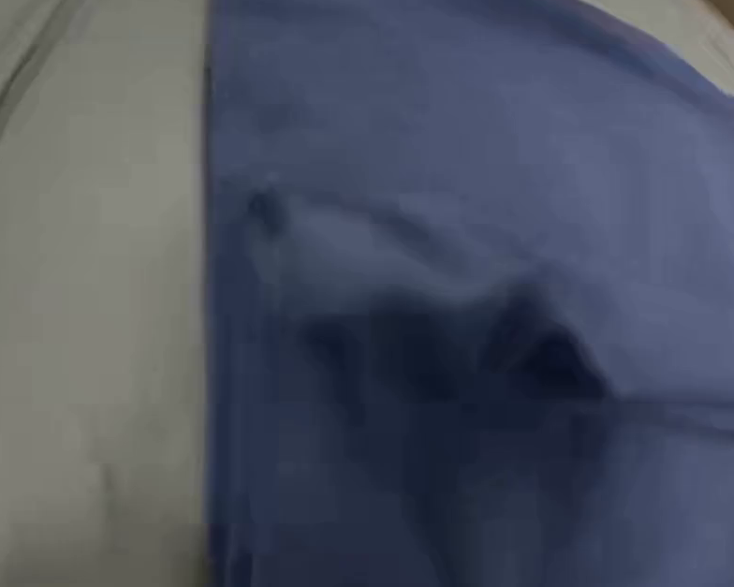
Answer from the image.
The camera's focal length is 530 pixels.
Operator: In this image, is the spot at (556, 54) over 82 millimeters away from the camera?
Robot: Yes.
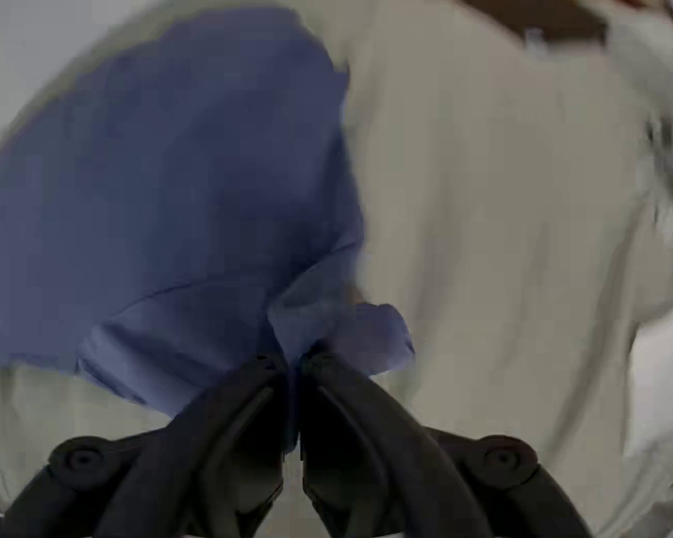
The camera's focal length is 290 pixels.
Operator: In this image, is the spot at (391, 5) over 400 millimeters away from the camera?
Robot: No.
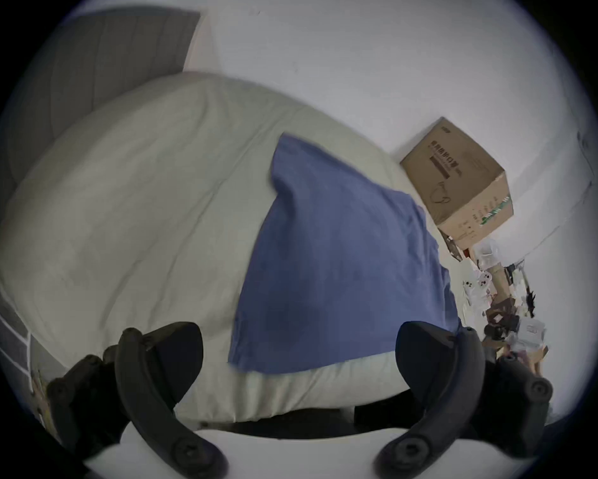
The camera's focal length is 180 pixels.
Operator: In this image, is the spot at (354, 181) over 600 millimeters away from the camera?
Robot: No.
